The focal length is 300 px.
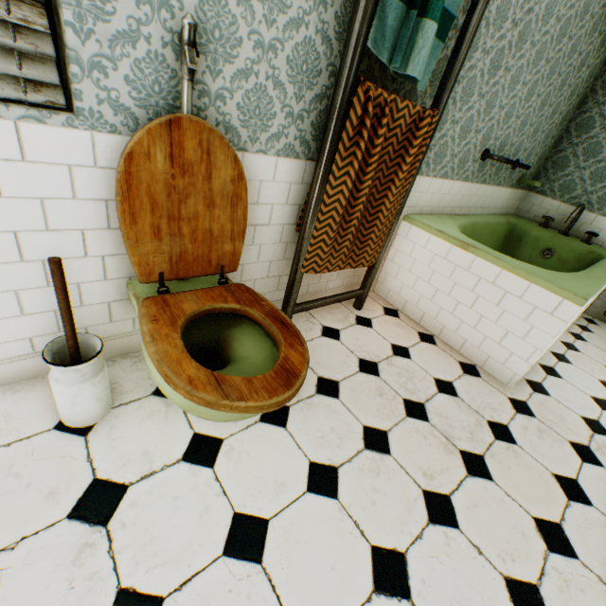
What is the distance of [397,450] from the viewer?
1.67 m

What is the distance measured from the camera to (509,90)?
273 centimetres

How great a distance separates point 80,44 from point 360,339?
220 centimetres

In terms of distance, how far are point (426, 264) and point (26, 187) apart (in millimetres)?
2663

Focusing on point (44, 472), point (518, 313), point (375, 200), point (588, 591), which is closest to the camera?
point (44, 472)

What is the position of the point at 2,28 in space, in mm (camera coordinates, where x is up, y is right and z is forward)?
(834, -914, 921)

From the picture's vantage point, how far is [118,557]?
1046 mm

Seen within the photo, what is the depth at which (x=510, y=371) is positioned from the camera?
7.72 feet

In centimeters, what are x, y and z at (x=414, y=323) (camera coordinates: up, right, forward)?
(-19, 105, 287)

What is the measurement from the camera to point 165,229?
4.38 feet

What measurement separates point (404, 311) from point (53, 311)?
267 cm

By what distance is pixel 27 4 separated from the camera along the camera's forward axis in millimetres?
931

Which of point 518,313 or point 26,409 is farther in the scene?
point 518,313

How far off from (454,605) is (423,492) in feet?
1.33

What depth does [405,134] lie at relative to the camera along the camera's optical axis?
6.25ft

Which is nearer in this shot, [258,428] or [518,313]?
[258,428]

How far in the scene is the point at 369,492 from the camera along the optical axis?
1436 millimetres

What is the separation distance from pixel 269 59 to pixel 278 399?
1489 millimetres

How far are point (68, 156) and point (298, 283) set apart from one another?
1.32m

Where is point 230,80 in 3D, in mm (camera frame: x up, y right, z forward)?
(983, -319, 1336)

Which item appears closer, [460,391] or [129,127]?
[129,127]

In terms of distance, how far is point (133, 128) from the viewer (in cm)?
122

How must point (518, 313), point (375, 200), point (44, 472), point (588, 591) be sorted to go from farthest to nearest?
point (518, 313) > point (375, 200) > point (588, 591) > point (44, 472)
